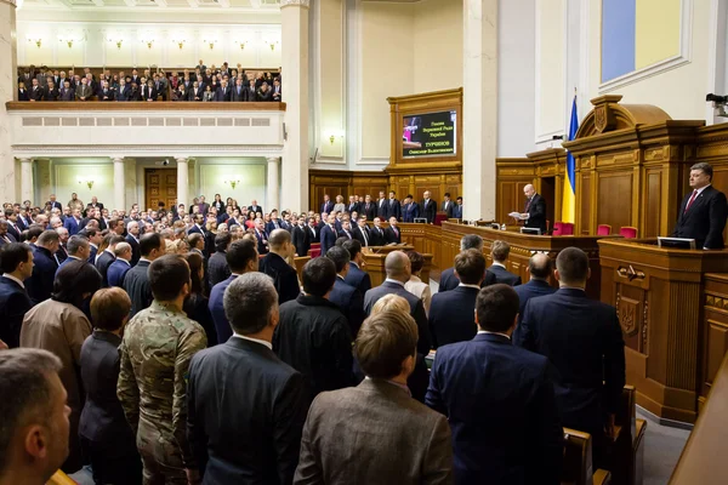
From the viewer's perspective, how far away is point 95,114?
17.5 meters

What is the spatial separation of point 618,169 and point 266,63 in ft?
54.9

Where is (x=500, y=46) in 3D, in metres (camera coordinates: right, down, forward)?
(3.30, -4.74, 14.17)

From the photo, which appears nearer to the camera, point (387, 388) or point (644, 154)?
point (387, 388)

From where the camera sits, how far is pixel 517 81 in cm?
1413

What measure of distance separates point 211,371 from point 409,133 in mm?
16186

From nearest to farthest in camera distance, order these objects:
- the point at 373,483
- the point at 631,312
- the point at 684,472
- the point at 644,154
the point at 684,472
the point at 373,483
the point at 631,312
the point at 644,154

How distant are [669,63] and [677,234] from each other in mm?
4199

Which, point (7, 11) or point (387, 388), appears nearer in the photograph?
point (387, 388)

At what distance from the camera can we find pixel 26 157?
17.4 meters

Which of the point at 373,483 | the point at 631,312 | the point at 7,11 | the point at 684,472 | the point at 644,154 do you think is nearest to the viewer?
the point at 684,472

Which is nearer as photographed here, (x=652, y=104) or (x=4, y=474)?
(x=4, y=474)

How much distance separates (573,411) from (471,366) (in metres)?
1.02

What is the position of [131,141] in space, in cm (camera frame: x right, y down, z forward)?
(-699, -305, 1764)

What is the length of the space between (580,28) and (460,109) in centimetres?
509

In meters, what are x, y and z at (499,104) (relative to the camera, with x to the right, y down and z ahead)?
(3.30, -3.36, 14.30)

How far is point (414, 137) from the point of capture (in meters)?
17.7

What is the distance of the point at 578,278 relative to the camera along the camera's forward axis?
3.02 m

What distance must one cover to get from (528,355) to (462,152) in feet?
46.8

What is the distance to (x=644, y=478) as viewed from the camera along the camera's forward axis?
357 centimetres

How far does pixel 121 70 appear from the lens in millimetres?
21875

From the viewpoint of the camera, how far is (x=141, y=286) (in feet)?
14.5

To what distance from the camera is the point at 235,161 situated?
20266 mm
